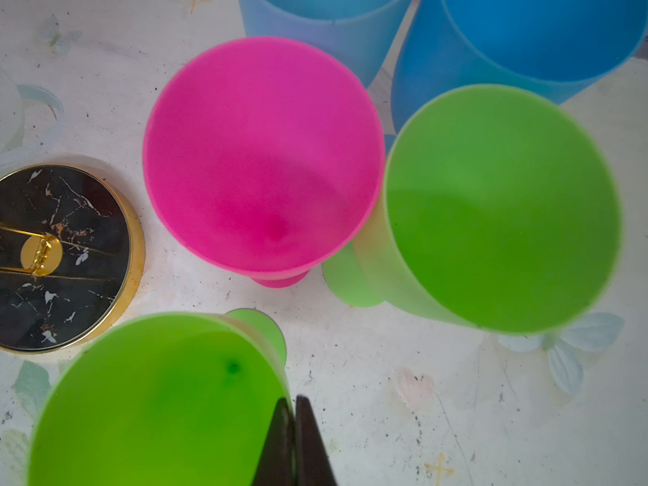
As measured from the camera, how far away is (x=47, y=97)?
24.8 centimetres

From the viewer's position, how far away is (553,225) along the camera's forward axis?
0.405 ft

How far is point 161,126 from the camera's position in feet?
0.30

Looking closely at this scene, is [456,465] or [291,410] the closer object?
[291,410]

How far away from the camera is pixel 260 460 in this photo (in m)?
0.06

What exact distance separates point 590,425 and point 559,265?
25.5 centimetres

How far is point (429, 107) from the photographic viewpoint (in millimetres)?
104

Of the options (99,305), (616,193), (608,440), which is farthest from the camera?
(608,440)

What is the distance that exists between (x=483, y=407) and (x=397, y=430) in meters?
0.08

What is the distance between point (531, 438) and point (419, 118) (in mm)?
294

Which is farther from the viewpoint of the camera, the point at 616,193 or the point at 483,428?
the point at 483,428

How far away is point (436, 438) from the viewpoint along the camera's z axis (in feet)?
0.80

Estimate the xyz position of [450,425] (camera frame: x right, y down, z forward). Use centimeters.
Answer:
(11.0, 15.2, 24.8)

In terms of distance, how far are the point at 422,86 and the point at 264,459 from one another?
155 mm

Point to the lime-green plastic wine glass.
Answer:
(164,399)

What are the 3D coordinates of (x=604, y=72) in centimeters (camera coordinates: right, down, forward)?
(10.3, -5.9, 11.9)

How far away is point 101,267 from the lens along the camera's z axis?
210 millimetres

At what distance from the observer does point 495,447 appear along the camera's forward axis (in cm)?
25.1
